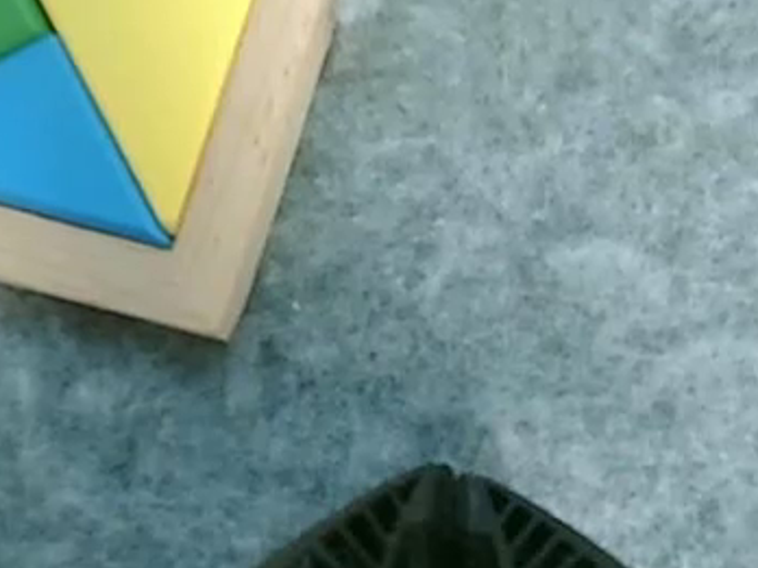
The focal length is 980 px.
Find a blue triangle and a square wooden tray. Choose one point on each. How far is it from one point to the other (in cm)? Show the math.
Blue triangle: pixel (16, 136), depth ≈ 12.8 cm
Square wooden tray: pixel (194, 286), depth ≈ 12.7 cm
Difference across the image ≈ 3.0 cm
Depth difference = 12.8 - 12.7 = 0.1 cm
Distance = sqrt(difference across the image^2 + depth difference^2) = sqrt(3.0^2 + 0.1^2) = 3.0 cm
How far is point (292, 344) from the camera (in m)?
0.133
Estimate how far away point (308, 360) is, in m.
0.133
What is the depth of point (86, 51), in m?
0.130
